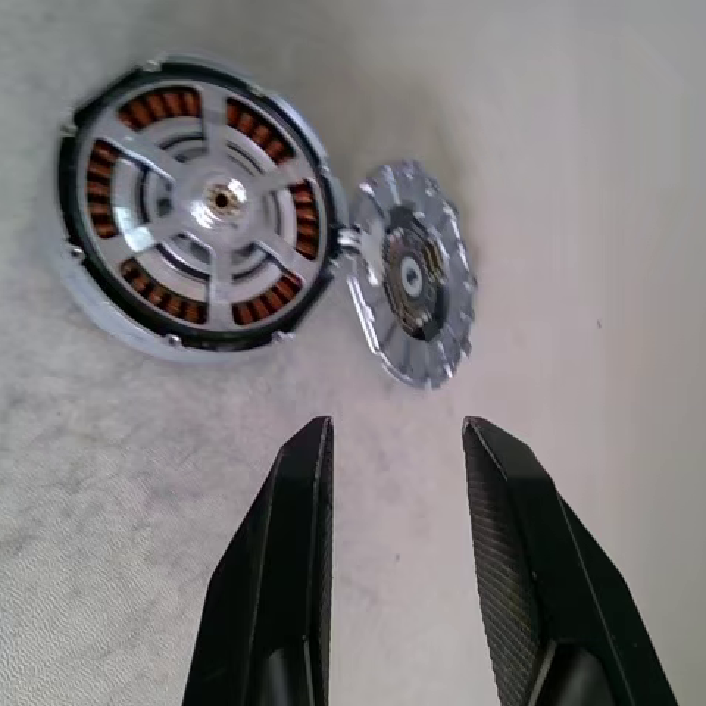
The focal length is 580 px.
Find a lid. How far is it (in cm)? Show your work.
Position in the image: (409, 278)
Edge pixels: (381, 166), (438, 385)
Size in the image = sqrt((438 - 381)^2 + (385 - 166)^2) = 226 px
Physical size ≈ 9.0 cm
Depth = focal length * physical size / size in the image = 580 * 9.0 / 226 = 23.1 cm
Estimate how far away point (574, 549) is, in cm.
7.1
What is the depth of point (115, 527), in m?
0.165
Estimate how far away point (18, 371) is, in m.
0.158
